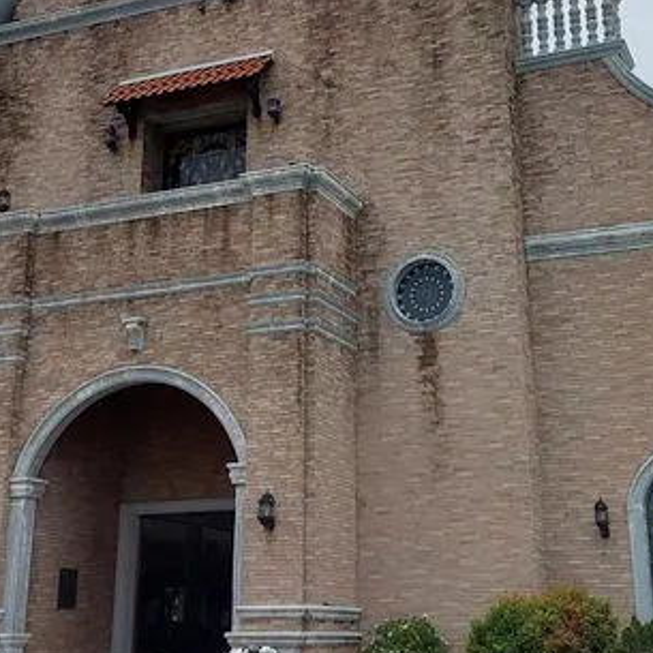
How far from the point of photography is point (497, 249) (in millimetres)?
14057

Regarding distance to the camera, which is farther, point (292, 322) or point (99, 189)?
point (99, 189)

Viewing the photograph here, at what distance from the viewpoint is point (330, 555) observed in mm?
13125

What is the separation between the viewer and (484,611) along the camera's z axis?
43.3 ft

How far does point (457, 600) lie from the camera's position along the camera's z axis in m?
13.4

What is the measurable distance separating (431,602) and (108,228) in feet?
18.5

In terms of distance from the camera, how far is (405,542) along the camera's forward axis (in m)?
13.7

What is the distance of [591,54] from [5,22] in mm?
8991

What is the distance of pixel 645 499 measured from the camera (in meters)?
13.4

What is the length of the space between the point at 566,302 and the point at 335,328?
2.73 m

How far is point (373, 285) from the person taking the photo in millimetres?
14553

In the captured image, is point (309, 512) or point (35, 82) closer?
point (309, 512)

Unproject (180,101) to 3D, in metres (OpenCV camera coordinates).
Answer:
(-1.98, -3.06, 16.27)

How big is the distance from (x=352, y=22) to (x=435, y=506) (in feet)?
20.7

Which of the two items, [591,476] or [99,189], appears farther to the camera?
[99,189]

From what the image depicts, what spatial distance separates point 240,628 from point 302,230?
166 inches

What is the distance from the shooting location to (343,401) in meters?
13.9

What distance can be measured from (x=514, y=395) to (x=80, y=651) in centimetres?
613

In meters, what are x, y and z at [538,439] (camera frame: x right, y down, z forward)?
(2.39, 1.27, 13.90)

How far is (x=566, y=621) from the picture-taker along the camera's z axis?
473 inches

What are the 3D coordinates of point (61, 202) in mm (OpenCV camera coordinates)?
(-3687, -1722, 16648)
